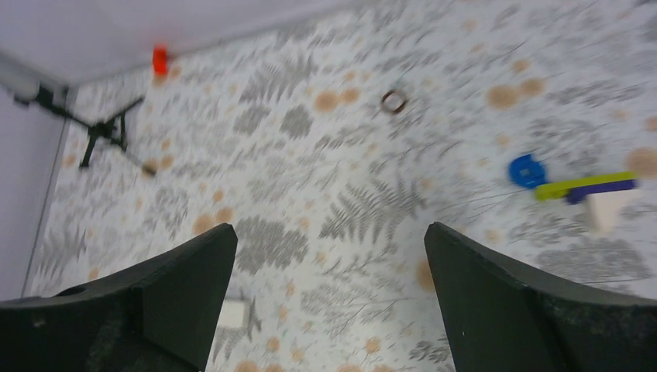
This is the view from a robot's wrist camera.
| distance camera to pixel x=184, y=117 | 63.9 centimetres. |
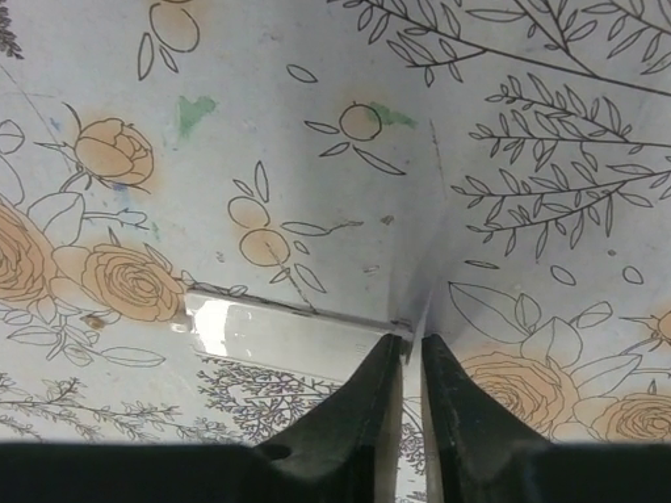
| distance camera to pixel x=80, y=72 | 12.6 centimetres. |
